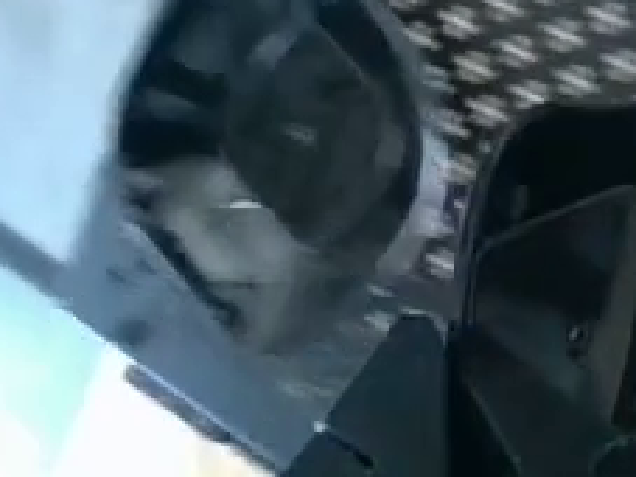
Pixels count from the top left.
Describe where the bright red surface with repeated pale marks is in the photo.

The surface with repeated pale marks is at the top right, but it is dark, not bright red.

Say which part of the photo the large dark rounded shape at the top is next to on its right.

The large dark rounded shape is next to the patterned surface on its right.

Is the spot at (561, 37) more distant from the camera than 48 centimeters?

Nope.

Is the spot at (486, 394) more than 20 centimeters from where the picture was taken?

Nope.

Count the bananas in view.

There are no bananas in view.

